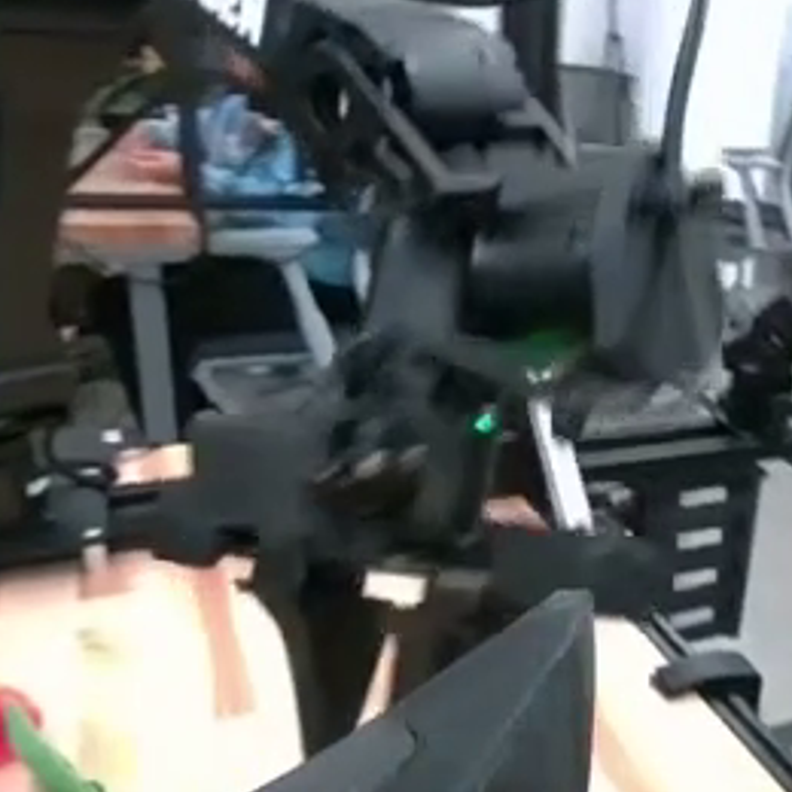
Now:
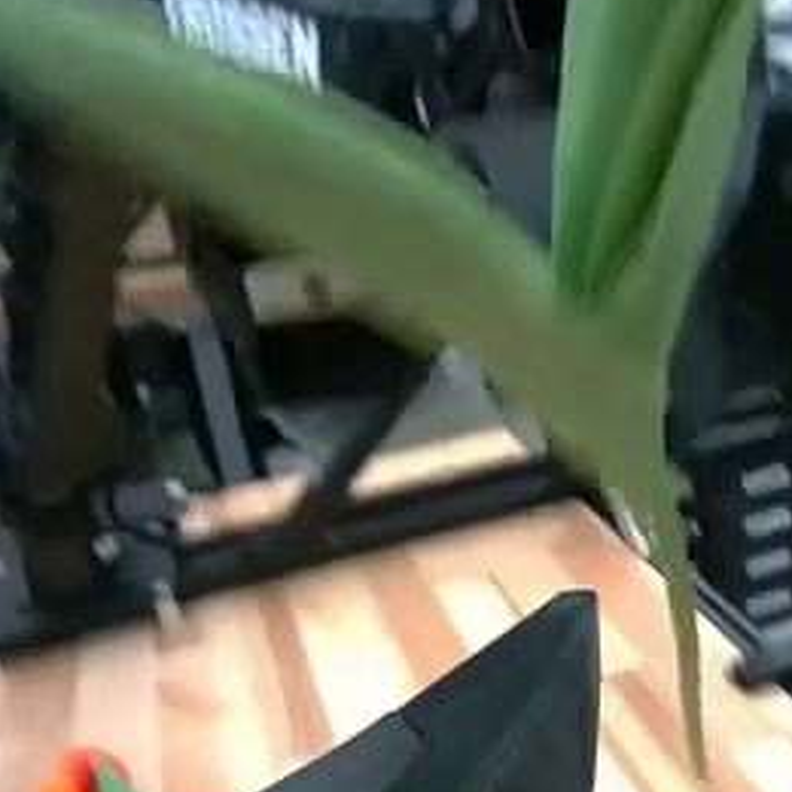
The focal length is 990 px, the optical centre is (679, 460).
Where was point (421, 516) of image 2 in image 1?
hidden
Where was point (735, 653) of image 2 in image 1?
[662, 661]
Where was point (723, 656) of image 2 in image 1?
[651, 662]
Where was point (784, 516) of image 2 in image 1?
[715, 535]
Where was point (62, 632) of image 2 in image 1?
out of view
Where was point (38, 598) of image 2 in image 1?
out of view
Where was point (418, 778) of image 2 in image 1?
on the gripper
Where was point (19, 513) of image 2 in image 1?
out of view
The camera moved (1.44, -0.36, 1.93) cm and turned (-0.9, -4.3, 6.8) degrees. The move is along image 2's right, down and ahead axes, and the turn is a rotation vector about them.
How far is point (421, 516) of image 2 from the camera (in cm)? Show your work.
In image 1: hidden, so can't triangulate
Estimated depth ≈ 76.1 cm
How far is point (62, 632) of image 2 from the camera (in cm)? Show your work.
In image 1: out of view, so can't triangulate
Estimated depth ≈ 64.0 cm
